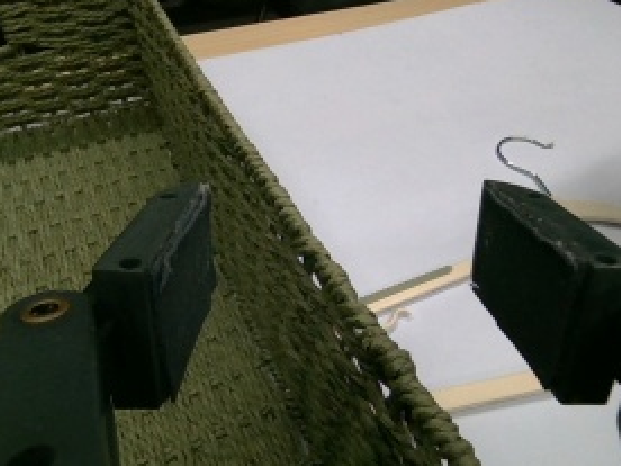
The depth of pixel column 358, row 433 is 6.1 inches.
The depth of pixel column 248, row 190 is 7.7 inches.
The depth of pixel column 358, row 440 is 6.2 inches.
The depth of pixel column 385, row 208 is 13.5 inches.
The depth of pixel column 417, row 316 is 11.1 inches.
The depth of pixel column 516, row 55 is 20.6 inches.
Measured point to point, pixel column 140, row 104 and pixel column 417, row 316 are 10.9 inches apart.
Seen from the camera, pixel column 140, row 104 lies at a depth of 15.7 inches.
